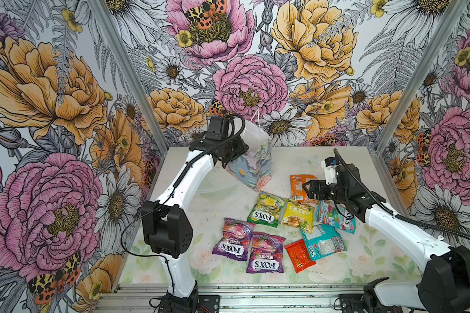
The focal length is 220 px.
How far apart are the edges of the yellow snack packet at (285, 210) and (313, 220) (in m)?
0.123
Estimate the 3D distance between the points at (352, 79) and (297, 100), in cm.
25.1
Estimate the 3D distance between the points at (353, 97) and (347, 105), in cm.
4.3
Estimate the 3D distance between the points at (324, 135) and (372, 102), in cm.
27.8
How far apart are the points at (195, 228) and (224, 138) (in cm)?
44.9
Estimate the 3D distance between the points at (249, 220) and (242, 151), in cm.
33.1
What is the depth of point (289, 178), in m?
1.108
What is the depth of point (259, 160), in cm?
91.6
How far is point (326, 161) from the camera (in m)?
0.778
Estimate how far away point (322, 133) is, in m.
1.213
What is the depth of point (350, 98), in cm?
104.9
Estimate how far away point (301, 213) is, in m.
0.952
